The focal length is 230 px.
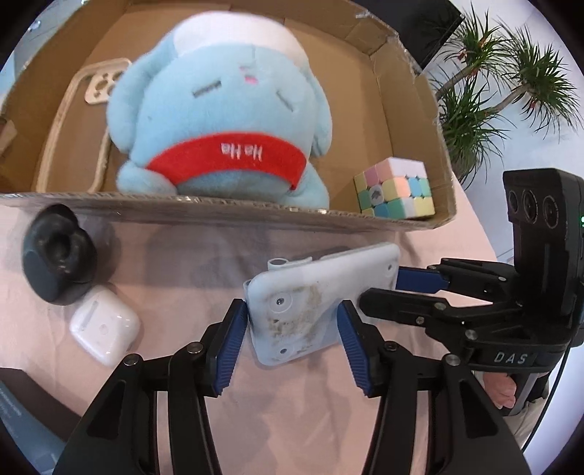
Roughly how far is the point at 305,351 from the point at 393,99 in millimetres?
335

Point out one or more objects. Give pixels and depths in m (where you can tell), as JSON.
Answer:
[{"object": "cardboard box", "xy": [226, 214]}, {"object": "pastel puzzle cube", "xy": [395, 194], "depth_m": 0.170}, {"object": "blue plush toy", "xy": [219, 121], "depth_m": 0.093}, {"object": "white earbud case", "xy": [104, 331]}, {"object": "beige phone case", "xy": [73, 121]}]

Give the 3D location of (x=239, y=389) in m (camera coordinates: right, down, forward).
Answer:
(-0.032, 0.095, 0.118)

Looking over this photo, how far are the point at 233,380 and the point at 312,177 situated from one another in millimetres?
148

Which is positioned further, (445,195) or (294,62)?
(445,195)

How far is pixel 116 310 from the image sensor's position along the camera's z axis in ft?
0.320

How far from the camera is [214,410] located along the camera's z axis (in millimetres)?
106

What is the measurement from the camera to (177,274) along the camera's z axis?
0.136m

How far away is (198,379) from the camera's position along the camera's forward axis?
0.061 m

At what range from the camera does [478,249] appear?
0.344 m

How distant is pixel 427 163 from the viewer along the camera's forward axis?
21.1 cm

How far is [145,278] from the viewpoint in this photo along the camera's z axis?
0.125 meters

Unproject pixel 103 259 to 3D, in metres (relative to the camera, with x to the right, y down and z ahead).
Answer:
(-0.131, 0.012, 0.116)

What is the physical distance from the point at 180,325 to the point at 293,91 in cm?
15.7

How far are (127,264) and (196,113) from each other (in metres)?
0.107

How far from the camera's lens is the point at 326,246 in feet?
0.628

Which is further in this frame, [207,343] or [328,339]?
[328,339]

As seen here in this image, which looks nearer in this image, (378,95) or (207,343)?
(207,343)
